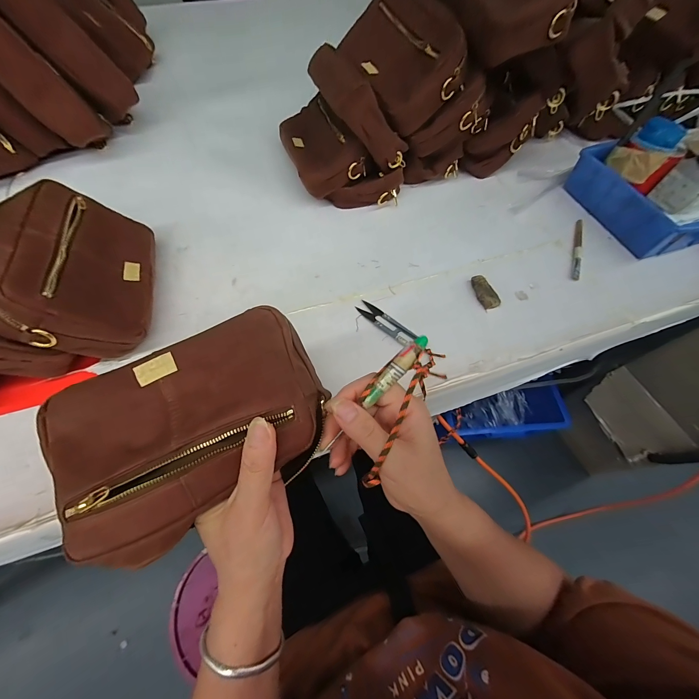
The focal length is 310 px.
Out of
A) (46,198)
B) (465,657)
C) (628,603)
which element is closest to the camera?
(465,657)

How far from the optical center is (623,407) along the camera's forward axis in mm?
815

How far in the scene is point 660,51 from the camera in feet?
1.796

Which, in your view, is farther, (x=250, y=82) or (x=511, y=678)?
(x=250, y=82)

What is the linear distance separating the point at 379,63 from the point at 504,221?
293 mm

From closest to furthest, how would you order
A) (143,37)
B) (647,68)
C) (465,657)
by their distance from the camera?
(465,657) → (647,68) → (143,37)

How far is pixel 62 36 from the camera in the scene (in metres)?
0.478

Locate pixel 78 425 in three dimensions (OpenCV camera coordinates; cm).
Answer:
(-18.7, 5.3, 21.5)

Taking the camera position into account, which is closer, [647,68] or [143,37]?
[647,68]

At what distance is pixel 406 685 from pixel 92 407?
32.5cm

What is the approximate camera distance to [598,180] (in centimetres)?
48.3

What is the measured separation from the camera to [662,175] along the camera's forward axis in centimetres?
46.1

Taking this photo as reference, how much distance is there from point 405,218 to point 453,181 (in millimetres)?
124

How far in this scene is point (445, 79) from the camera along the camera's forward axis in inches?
15.68

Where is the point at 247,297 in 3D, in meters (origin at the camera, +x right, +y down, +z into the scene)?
(-0.136, -0.070, 0.415)

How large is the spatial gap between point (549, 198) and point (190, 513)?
0.641 meters

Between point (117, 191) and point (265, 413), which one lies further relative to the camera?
point (117, 191)

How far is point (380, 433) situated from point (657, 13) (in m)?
0.885

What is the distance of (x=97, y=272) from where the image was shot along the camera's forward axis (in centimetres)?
34.5

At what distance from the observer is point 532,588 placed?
0.273m

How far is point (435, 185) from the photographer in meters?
0.532

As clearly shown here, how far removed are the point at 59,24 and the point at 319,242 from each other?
20.61 inches

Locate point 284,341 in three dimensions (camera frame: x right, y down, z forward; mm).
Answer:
(-49, -6, 237)
